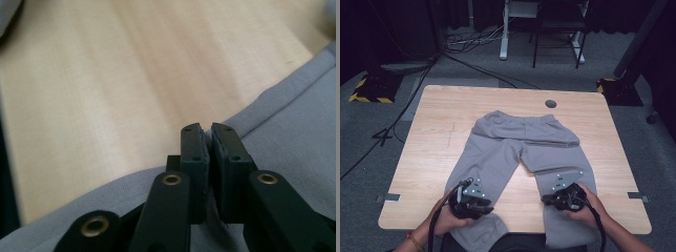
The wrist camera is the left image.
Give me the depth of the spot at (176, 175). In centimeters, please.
7.1 centimeters
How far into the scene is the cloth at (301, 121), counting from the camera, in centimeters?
13.3 centimeters
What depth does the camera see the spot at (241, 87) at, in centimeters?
15.6 centimeters
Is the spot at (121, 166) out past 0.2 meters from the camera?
No
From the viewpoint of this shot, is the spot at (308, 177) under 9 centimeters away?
No
